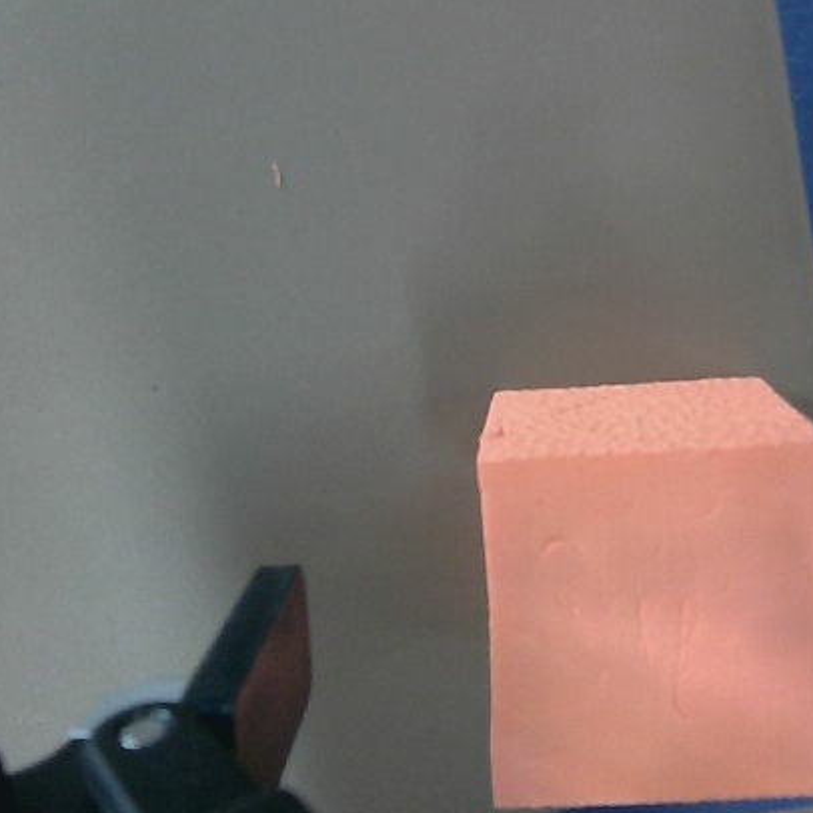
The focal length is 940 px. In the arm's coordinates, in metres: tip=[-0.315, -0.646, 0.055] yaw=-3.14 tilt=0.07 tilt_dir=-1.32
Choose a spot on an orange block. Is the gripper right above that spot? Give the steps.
Orange block: at (657, 595)
Where the gripper would land: (586, 589)
Gap right in the picture ~ 0.011 m
Gap up in the picture ~ 0.000 m
Picture right, in the arm's axes = (cos(yaw), sin(yaw)) = (cos(-3.14), sin(-3.14)) = (-1.000, -0.002)
Picture up, in the arm's axes = (-sin(yaw), cos(yaw)) = (0.002, -1.000)
Move = gap right * picture right + gap up * picture up = 0.011 * (-1.000, -0.002) + 0.000 * (0.002, -1.000) = (-0.011, 0.000) m
Goal = tip + move = (-0.315, -0.646) + (-0.011, 0.000) = (-0.326, -0.646) m
Distance to move = sqrt((-0.011)**2 + 0.000**2) = 0.011 m
Lined up (within 0.02 m)? 0.011 < 0.02, so yes
